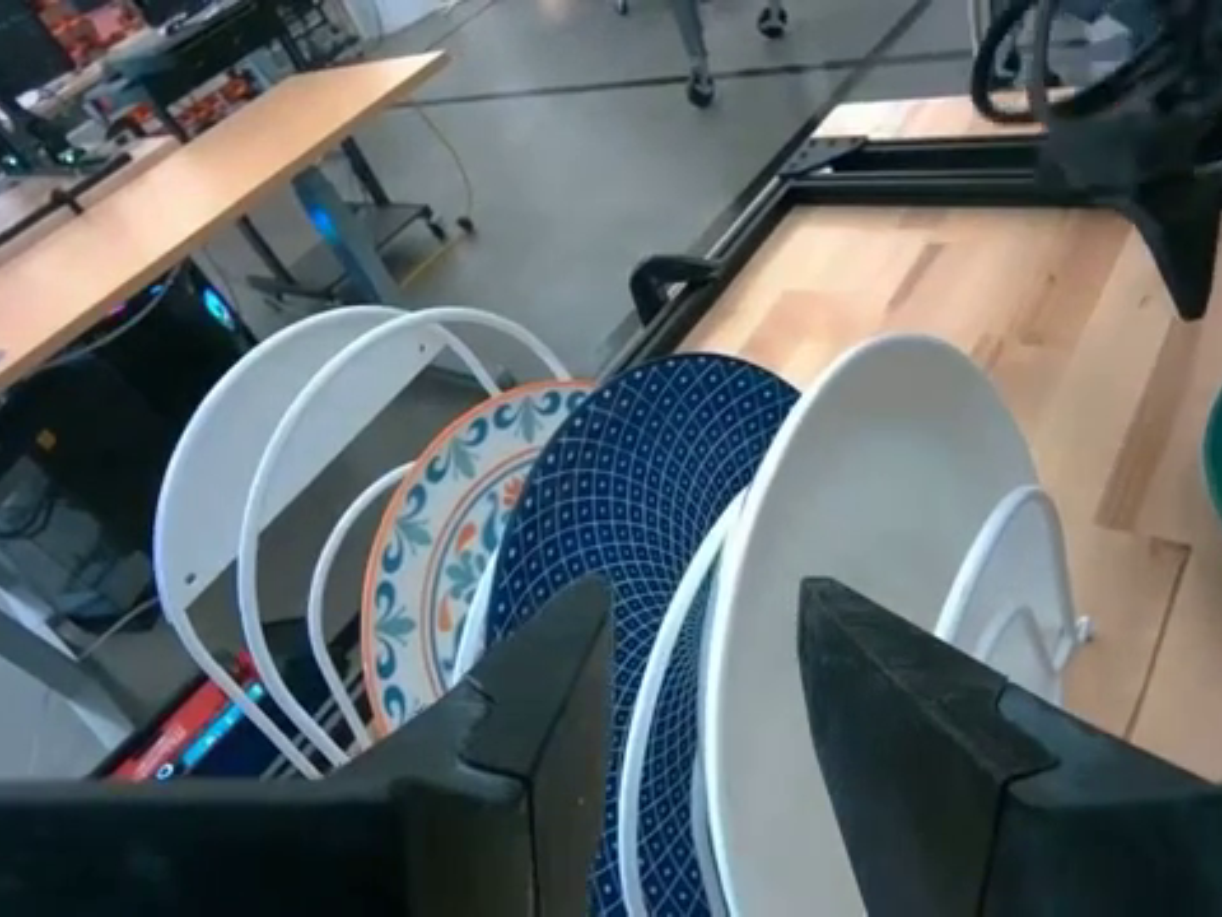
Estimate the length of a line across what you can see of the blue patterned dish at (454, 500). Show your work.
Actual span ≈ 13.6 cm
Opposite edges: (369, 694), (519, 387)
Span in pixels = √((519 - 369)² + (694 - 387)²) = 342 px
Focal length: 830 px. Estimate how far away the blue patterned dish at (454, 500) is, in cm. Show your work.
Depth = focal length · actual span / span in pixels = 830 · 13.6 / 342 = 33.0 cm
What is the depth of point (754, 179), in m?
2.572
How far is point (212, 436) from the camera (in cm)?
31.4
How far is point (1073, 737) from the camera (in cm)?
6.4
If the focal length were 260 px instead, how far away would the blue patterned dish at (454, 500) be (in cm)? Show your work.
Depth = focal length · actual span / span in pixels = 260 · 13.6 / 342 = 10.3 cm
